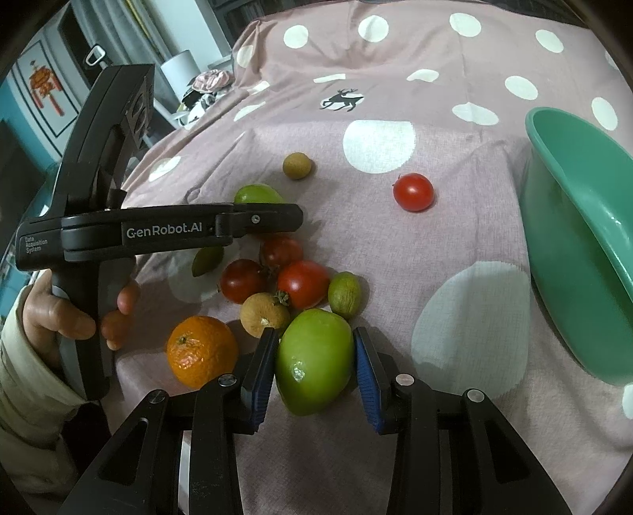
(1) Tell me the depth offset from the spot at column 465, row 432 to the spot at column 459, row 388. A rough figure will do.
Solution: 0.03 metres.
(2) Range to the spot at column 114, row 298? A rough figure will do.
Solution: 0.11 metres.
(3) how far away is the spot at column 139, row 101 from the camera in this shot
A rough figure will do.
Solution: 0.08 metres.
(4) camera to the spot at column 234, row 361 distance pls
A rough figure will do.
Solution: 0.12 metres.
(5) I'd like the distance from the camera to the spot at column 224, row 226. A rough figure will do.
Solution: 0.10 metres.
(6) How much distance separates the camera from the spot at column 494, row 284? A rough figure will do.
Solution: 0.09 metres.
